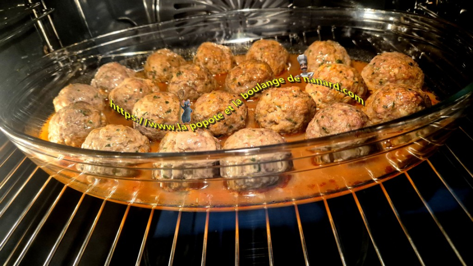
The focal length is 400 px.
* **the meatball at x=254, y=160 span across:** 44 mm.
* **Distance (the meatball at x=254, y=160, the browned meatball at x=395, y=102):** 131 mm.
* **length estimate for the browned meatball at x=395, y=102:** 49 mm.
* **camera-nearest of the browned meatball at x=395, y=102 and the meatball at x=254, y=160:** The meatball.
